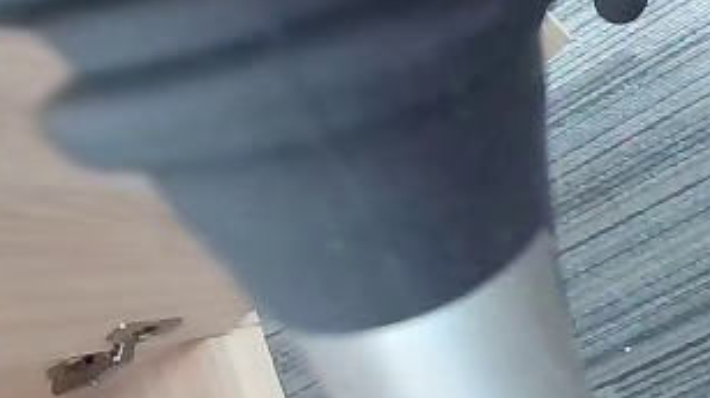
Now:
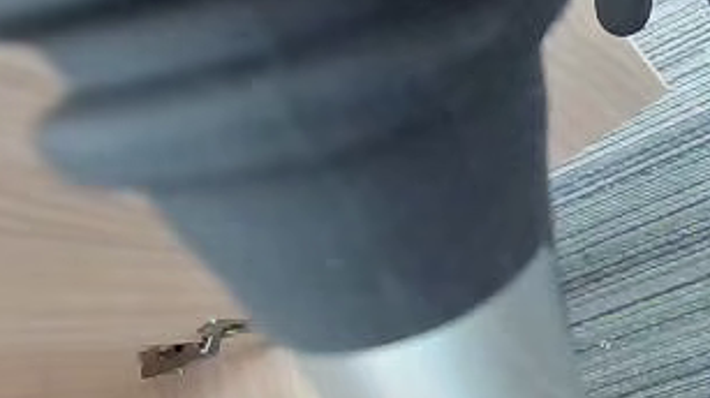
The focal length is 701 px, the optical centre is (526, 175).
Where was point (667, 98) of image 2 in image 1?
[571, 48]
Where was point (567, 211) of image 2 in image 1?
hidden
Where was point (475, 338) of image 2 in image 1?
moved
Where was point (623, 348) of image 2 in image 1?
hidden
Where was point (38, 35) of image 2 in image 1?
on the gripper
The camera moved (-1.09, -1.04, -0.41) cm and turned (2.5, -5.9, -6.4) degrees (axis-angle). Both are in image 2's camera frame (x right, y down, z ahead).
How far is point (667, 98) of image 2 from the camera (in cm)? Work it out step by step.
In image 1: (571, 48)
Lens distortion: small
Without the rotation = (571, 48) rotated by (-2.5, 5.9, 6.4) degrees = (656, 88)
Parallax in x = 656 - 667 = -11 px
Pixels from centre = 656 - 526 = 130 px
Depth = (focal length × move right - pixels from centre × move ahead) / parallax = (701 × (-1.09) - 130 × (-0.41)) / (-11) = (-764.09 - (-53.3)) / (-11) = -710.79 / (-11) = 64.6 cm
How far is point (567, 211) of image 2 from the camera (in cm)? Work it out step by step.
In image 1: hidden, so can't triangulate
Depth by eye ≈ 65.5 cm
